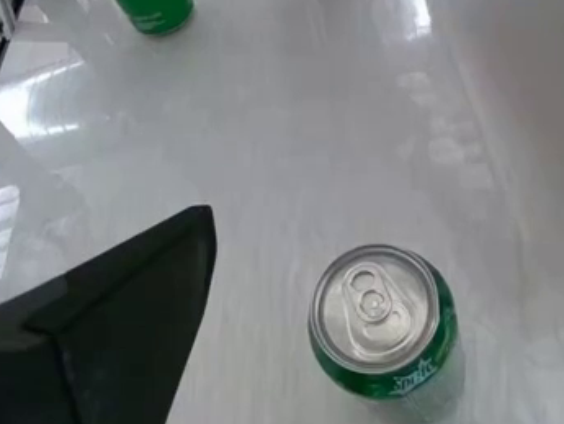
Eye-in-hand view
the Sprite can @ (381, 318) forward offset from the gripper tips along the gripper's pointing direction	3.3 inches
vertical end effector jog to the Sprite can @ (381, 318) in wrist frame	3.4 inches down
